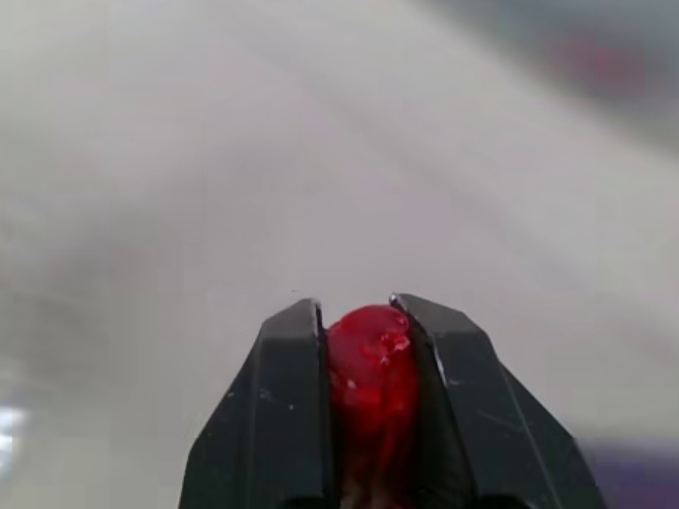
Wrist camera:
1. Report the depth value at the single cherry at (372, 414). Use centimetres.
7.2
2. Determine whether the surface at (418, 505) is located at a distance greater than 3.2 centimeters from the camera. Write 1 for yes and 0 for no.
1
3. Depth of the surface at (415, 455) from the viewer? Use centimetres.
7.5
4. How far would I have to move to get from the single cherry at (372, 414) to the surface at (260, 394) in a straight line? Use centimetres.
1.5
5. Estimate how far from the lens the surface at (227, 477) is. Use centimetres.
6.0
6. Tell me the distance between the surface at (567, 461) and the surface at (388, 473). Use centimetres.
2.2
